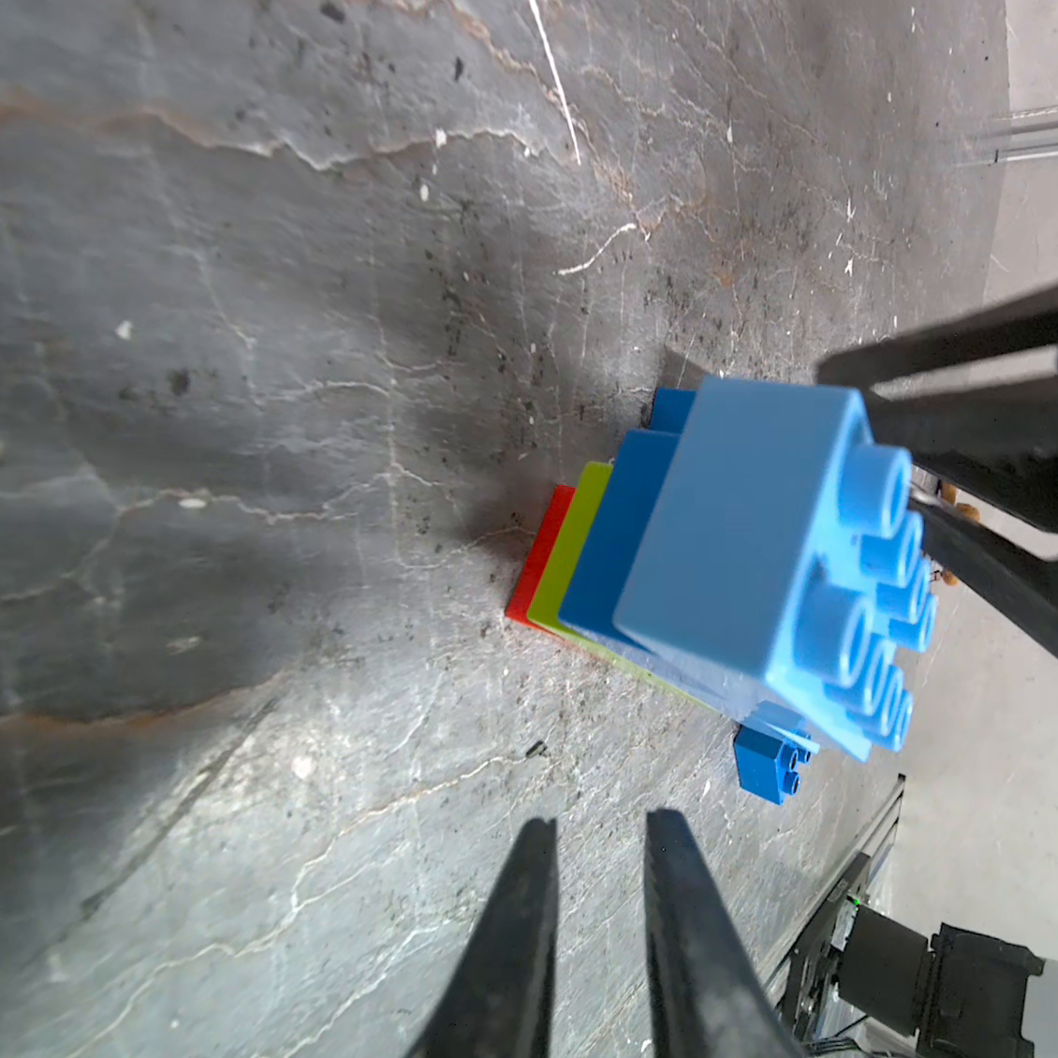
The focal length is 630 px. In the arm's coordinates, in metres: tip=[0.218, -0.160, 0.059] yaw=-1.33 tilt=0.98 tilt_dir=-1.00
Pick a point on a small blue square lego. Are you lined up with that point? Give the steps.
Small blue square lego: at (770, 757)
Going straight down, the gripper lands at: (402, 750)
Offset right in the picture ≈ 0.166 m
Offset up in the picture ≈ -0.082 m
Picture right, in the arm's axes = (cos(yaw), sin(yaw)) = (cos(-1.33), sin(-1.33)) = (0.238, -0.971)
Picture up, in the arm's axes = (-sin(yaw), cos(yaw)) = (0.971, 0.238)
Move = offset right × picture right + offset up × picture up = 0.166 × (0.238, -0.971) + (-0.082) × (0.971, 0.238) = (-0.040, -0.181) m
New position = tip + move = (0.218, -0.160) + (-0.040, -0.181) = (0.178, -0.341) m
Distance to move = √((-0.040)² + (-0.181)²) = 0.185 m
Lined up (within 0.02 m)? 0.185 ≥ 0.02, so no
